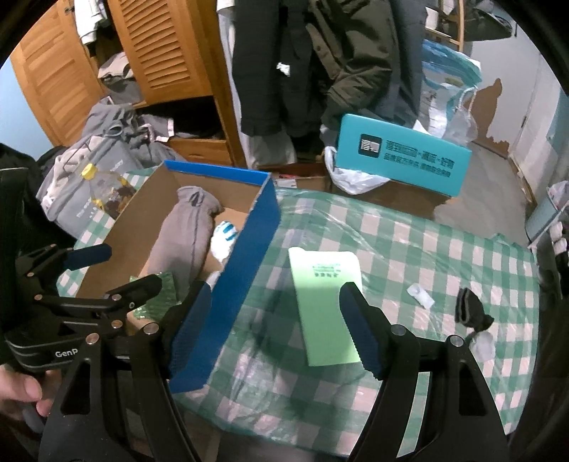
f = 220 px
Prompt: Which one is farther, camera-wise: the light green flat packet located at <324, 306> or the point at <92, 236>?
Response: point at <92, 236>

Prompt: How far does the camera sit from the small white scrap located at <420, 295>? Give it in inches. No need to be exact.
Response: 11

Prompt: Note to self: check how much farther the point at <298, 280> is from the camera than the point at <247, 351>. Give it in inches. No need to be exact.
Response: 2

